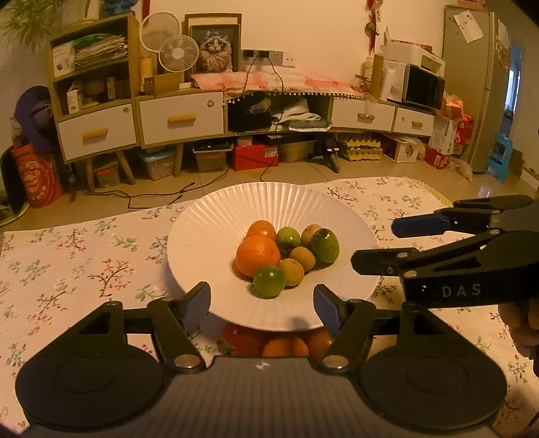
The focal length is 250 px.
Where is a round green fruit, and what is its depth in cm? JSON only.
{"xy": [324, 244], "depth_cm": 23.4}
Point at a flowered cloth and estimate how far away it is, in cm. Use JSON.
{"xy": [59, 273], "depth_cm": 22.9}
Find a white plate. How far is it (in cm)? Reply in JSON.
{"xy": [206, 235], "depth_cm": 26.3}
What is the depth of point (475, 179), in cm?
147.1
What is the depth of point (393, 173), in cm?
131.2
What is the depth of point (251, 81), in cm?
97.0
